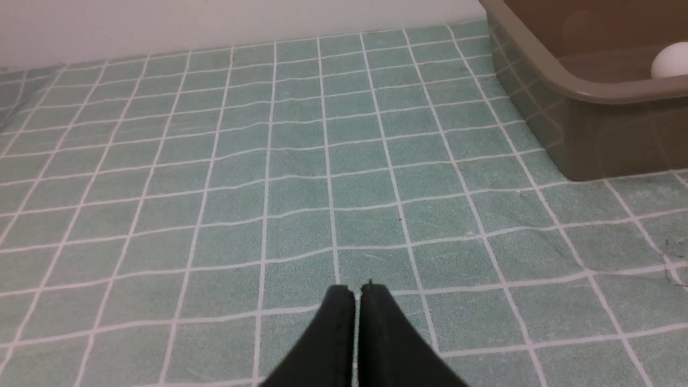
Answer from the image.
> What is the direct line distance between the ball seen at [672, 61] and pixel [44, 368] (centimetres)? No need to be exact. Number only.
52
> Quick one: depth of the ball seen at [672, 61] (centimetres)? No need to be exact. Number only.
43
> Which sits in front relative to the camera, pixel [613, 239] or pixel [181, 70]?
pixel [613, 239]
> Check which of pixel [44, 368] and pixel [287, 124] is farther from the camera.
pixel [287, 124]
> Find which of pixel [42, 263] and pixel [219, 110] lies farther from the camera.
pixel [219, 110]
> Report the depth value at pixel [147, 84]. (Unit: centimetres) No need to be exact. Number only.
50
